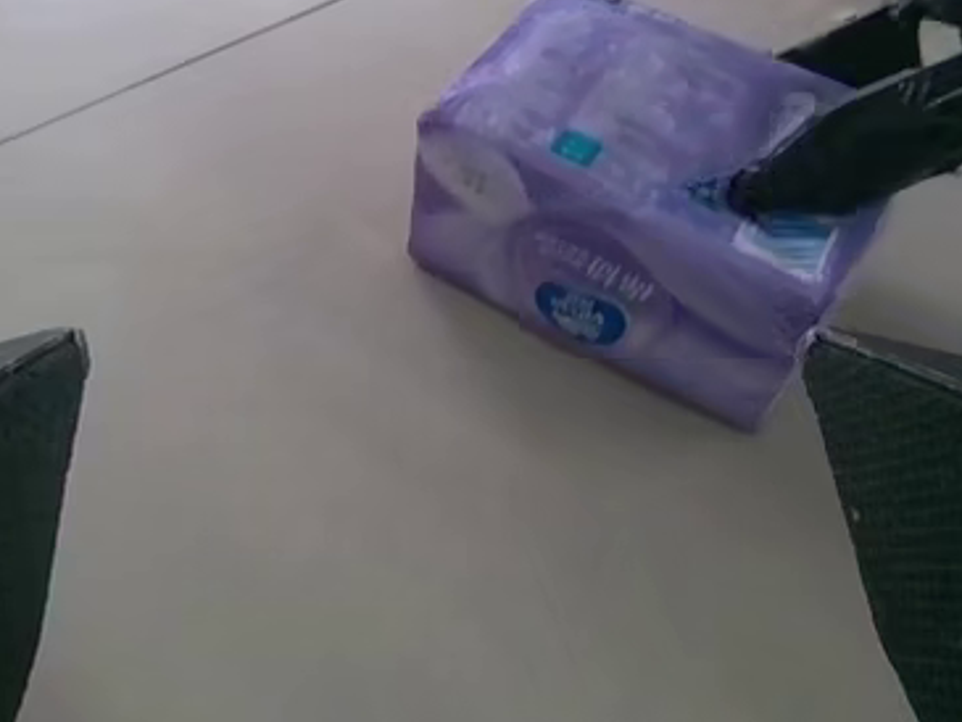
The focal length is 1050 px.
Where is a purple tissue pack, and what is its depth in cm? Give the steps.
Location: (565, 156)
Opposite edges: (444, 95), (843, 281)
Span in the image = √((843 - 444)² + (281 - 95)²) = 440 px
Actual span ≈ 11.4 cm
Depth = focal length · actual span / span in the image = 1050 · 11.4 / 440 = 27.2 cm
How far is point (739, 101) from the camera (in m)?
0.299
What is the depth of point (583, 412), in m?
0.285
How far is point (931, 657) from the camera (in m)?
0.079
